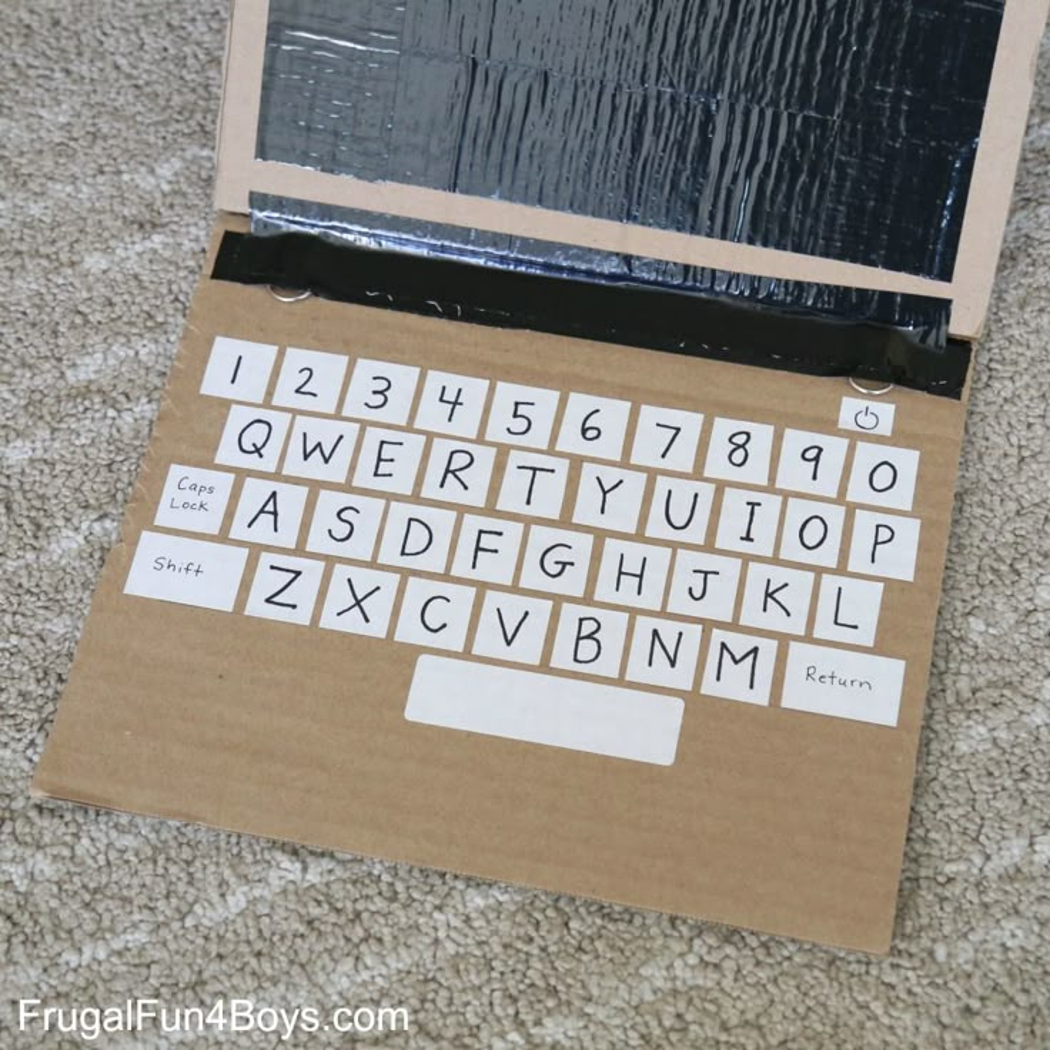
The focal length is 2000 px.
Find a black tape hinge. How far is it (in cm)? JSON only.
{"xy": [599, 313], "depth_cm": 79.6}
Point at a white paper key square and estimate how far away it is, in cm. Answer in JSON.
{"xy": [284, 588], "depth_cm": 76.0}
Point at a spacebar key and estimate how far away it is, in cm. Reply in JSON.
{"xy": [545, 711], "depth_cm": 74.3}
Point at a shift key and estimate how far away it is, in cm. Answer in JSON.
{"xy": [186, 571], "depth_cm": 76.3}
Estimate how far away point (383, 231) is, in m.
0.802
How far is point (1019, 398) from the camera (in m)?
0.805
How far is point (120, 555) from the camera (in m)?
0.767
